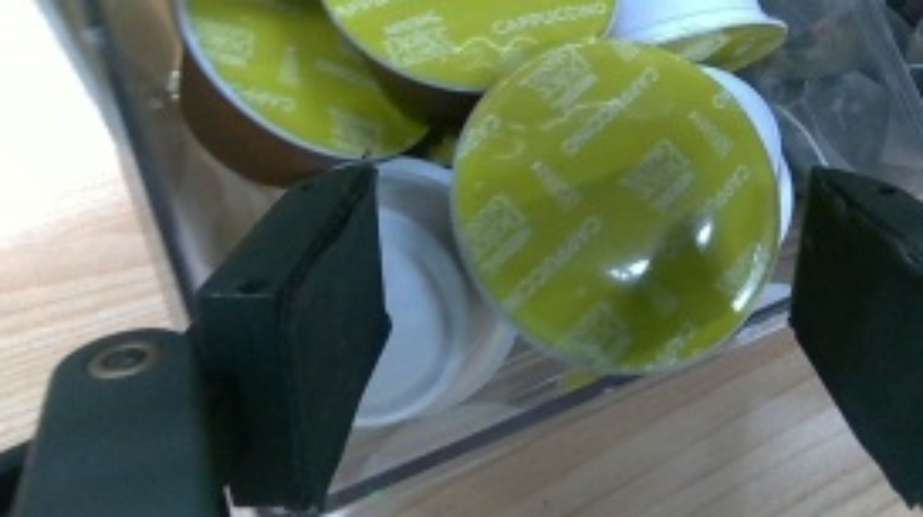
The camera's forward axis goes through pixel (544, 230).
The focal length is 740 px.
If the camera's axes are x right, y down, z forward, what are the coordinates of the yellow-green foil lid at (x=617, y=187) relative to the camera, in inches?
=> (0.4, -0.3, 4.4)
Express the location of the coffee pod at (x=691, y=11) relative to the camera as a 3D vector in inches, with the axes being x right, y down, z forward.
=> (1.1, -1.6, 5.5)
